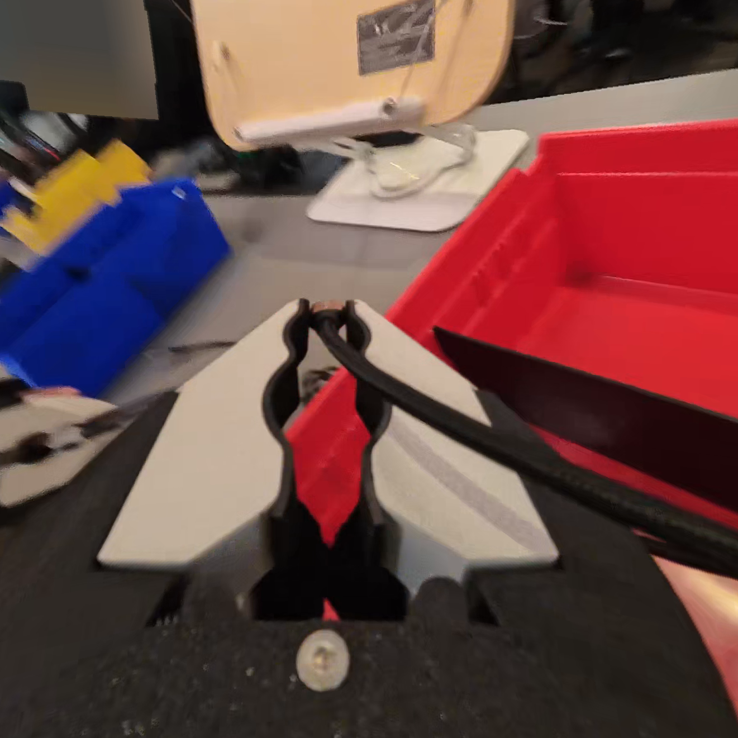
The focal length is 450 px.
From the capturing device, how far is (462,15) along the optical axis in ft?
0.960

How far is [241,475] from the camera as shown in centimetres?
7.5

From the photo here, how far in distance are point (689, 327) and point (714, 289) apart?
30mm

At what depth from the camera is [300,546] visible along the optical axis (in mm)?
215

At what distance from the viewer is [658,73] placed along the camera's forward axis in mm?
1650

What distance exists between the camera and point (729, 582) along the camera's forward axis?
0.203 meters

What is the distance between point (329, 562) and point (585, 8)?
9.490 ft

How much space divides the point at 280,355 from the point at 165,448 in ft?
0.112

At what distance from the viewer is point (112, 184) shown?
94.1 centimetres

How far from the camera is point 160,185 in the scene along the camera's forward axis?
1.827 feet

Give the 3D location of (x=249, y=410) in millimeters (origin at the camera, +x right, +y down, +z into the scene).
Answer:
(-25, 8, 89)

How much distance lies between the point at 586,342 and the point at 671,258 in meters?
0.068

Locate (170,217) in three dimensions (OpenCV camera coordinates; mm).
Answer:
(-234, -177, 496)

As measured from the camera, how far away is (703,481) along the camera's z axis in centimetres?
21.2

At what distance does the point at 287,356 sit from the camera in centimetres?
10.4

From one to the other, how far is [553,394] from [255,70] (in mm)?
410

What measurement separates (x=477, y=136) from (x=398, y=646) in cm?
55.4

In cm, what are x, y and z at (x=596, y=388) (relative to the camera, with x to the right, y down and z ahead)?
(9.5, 0.7, 20.3)
